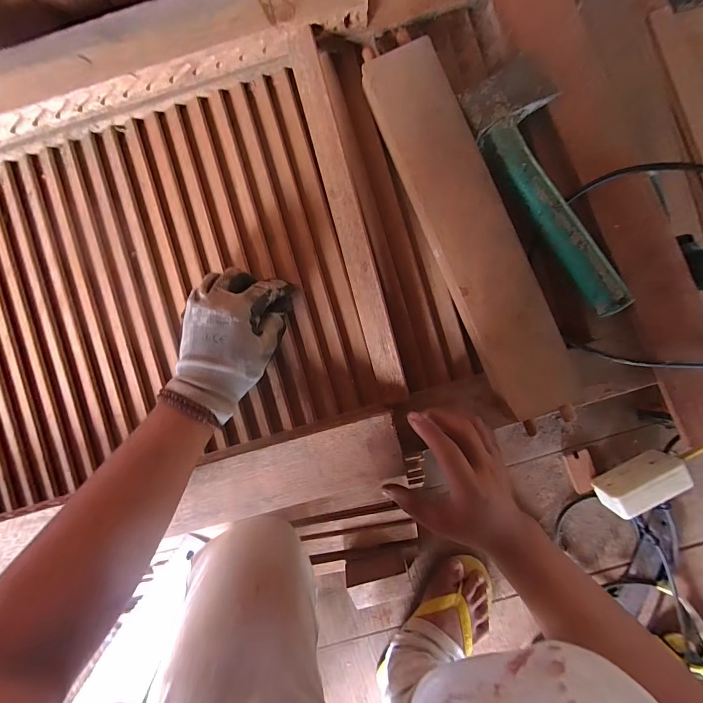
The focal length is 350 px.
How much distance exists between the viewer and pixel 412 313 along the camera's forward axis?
0.387 m

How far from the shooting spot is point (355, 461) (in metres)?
0.341

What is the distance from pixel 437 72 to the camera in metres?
0.342

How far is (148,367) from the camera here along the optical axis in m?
0.401

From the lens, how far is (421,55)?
0.341m

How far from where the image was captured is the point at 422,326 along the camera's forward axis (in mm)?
386

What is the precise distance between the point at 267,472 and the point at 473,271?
27.9cm

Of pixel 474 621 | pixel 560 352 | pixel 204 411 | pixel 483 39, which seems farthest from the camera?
pixel 474 621

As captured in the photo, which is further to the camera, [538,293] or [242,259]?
[242,259]

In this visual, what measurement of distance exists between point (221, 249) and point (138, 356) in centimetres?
15.4

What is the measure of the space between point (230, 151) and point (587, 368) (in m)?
0.450

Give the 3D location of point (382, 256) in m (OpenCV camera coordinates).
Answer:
(0.035, -0.104, 0.389)

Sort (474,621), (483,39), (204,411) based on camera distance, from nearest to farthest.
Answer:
1. (204,411)
2. (483,39)
3. (474,621)

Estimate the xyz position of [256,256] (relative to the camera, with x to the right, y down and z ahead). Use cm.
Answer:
(-10.6, -10.5, 39.3)

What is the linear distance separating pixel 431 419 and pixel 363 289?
0.146 metres

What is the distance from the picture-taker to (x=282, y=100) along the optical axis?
1.286ft

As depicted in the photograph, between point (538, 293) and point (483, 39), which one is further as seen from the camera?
point (483, 39)

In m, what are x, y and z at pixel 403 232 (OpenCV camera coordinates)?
(0.056, -0.129, 0.386)

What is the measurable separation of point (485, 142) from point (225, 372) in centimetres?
33.6

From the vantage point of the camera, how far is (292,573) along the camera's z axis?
41.8 centimetres

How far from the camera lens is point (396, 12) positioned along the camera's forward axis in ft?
1.226

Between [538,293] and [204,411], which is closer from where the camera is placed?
[204,411]

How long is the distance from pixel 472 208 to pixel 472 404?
7.72 inches
